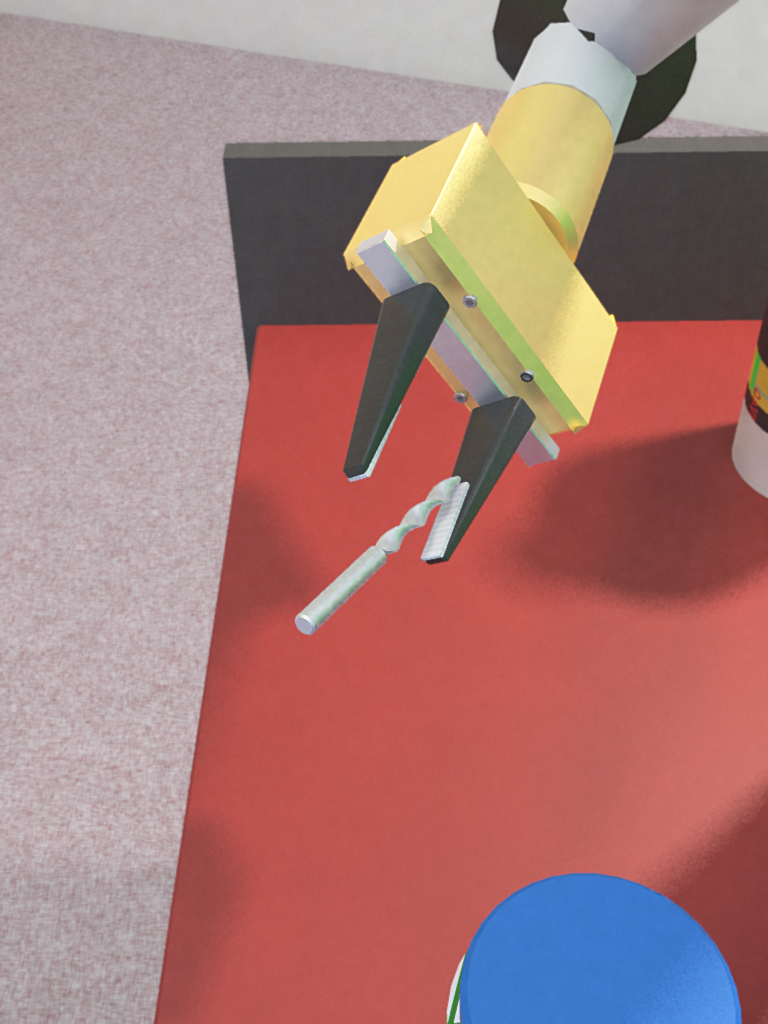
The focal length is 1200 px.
The spot at [575, 144] — depth (metres)? Use a full sentence. -> The distance from the camera to the spot at [575, 144] is 0.436 meters.
What's the range from the camera to the spot at [647, 286] (metres)? Use a full sentence. -> The camera is separated from the spot at [647, 286] by 0.786 meters.
Does the spot at [502, 93] fall at a range of less than 6 meters from the camera? Yes or no? -> yes
How far off is the spot at [651, 959] from whoever took this picture (metres)? Use a full sentence. -> Seen from the camera, the spot at [651, 959] lies at a depth of 0.353 meters.
Roughly how much farther back than the spot at [594, 900] is the spot at [654, 542] (metres)? Use a full sentence. -> Behind the spot at [594, 900], at a greater camera distance, sits the spot at [654, 542], by 0.282 meters.
Need depth of the spot at [391, 273] from the camera. (in metres) Use a full sentence. -> Measured from the camera, the spot at [391, 273] is 0.375 meters away.
Give the 3D distance separating the spot at [391, 273] and the spot at [594, 900]. (in metres) Use a full sentence. -> The distance of the spot at [391, 273] from the spot at [594, 900] is about 0.204 meters.
